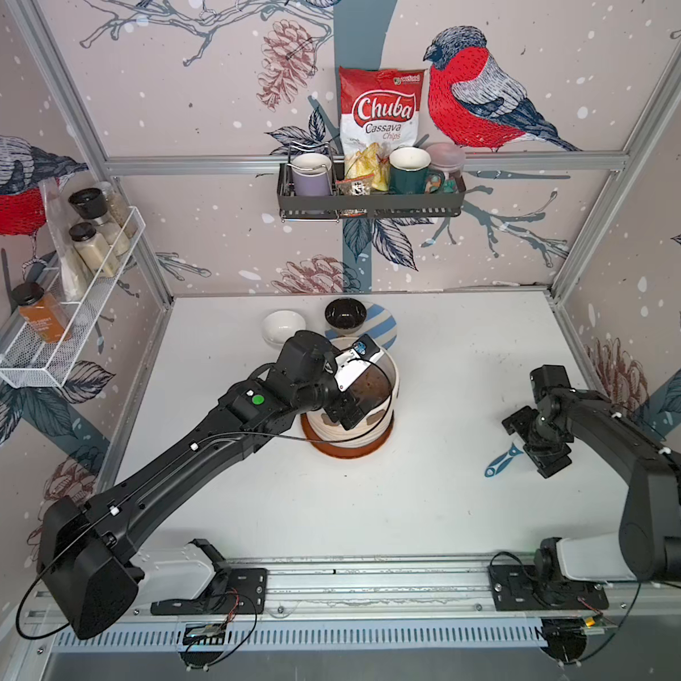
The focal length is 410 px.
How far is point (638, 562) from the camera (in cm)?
45.1
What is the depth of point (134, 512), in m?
0.420
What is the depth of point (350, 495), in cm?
87.5
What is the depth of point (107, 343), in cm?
98.8
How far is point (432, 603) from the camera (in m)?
0.734
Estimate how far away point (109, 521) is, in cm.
40.9
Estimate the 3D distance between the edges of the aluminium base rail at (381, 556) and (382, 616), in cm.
9.6
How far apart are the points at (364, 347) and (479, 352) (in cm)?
58.1
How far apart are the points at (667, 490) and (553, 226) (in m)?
0.861
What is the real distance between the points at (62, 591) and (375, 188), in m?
0.818
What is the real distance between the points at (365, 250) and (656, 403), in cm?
78.6
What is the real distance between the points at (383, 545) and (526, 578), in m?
0.262
